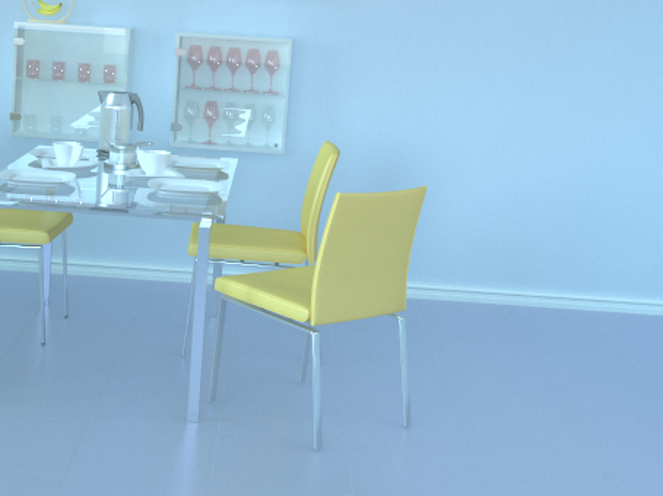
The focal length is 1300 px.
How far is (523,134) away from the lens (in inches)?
206

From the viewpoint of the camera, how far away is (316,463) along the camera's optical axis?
3437mm

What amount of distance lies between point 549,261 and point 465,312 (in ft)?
1.47

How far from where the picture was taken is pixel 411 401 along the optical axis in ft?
13.1

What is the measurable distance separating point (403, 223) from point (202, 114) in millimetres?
1628

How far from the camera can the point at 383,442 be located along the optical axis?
3633mm

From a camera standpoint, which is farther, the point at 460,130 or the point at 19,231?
the point at 460,130

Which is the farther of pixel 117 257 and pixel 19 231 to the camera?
pixel 117 257

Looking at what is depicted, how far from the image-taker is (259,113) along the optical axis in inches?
197

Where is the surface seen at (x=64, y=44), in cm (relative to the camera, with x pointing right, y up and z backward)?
(-103, 79, -493)

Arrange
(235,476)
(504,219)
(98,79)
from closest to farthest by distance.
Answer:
(235,476)
(98,79)
(504,219)

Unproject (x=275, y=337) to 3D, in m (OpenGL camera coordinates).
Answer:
(-0.20, -0.31, -4.58)

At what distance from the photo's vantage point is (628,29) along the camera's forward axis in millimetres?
5156

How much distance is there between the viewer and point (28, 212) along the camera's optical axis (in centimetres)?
449

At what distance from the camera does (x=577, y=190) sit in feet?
17.3

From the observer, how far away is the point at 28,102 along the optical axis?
497 cm

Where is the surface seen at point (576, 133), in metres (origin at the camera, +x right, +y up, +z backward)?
(0.98, 0.46, -5.23)

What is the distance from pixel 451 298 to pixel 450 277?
0.08 meters

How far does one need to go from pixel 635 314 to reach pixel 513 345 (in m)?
0.85

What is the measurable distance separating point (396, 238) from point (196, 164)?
1083mm

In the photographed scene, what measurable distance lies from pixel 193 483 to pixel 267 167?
85.9 inches

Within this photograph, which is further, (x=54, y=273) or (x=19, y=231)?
(x=54, y=273)

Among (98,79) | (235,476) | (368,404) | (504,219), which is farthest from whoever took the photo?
(504,219)
